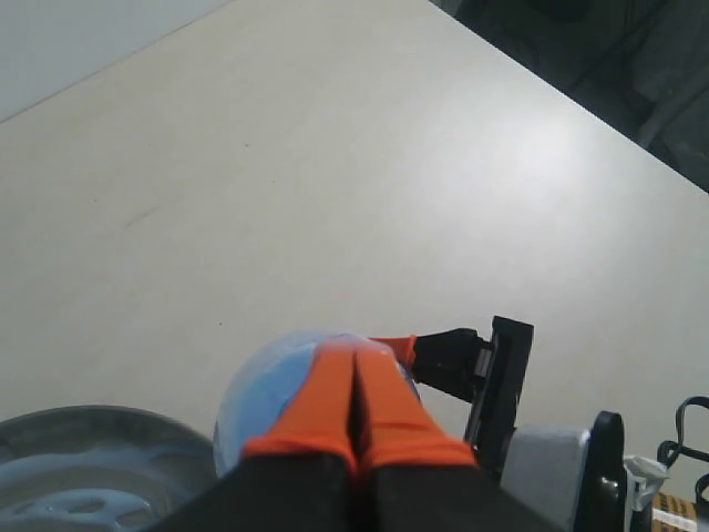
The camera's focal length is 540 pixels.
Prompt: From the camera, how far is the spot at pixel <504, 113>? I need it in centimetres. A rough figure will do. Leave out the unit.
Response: 61

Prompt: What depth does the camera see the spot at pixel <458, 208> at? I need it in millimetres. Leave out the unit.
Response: 523

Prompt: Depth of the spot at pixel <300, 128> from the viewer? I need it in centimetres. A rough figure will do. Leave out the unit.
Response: 52

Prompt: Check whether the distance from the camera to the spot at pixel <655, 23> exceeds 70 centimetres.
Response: yes

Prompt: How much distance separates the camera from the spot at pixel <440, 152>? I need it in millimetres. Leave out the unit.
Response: 556

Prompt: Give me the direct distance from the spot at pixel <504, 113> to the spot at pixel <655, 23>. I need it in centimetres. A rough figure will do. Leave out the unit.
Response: 129

